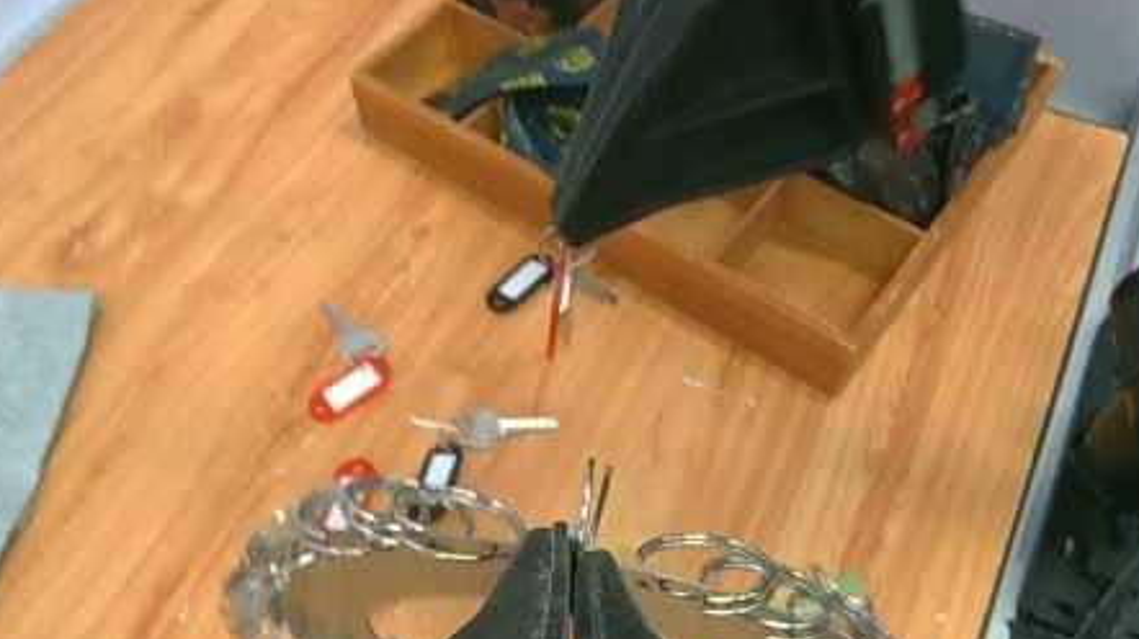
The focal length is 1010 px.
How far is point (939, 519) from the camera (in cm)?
50.9
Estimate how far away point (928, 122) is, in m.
0.242
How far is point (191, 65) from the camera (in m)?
0.683
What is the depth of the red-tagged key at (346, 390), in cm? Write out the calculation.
Actual span ≈ 4.9 cm
Edge pixels: (313, 413), (388, 363)
Apparent span = √((388 − 313)² + (413 − 363)²) = 90 px
Distance = focal length × actual span / apparent span = 1010 × 4.9 / 90 = 55.0 cm
